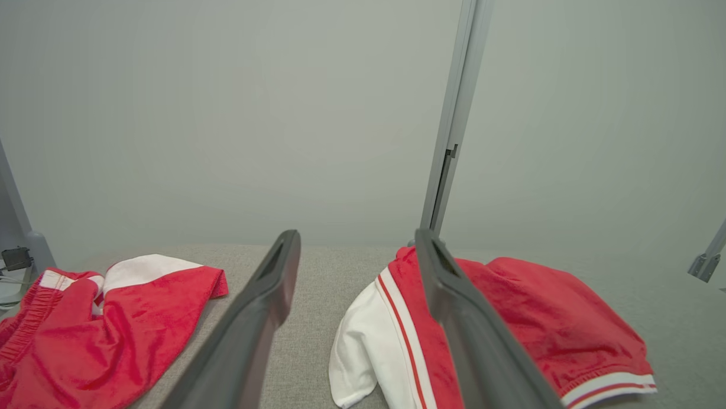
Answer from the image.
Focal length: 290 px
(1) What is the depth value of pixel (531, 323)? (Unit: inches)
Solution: 9.2 in
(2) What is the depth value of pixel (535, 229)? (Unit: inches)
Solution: 33.1 in
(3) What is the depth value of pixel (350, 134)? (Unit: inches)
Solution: 26.7 in
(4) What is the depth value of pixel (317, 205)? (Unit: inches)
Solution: 28.8 in
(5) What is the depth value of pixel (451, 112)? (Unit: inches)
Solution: 27.3 in
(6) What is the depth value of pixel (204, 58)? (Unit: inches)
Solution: 23.0 in
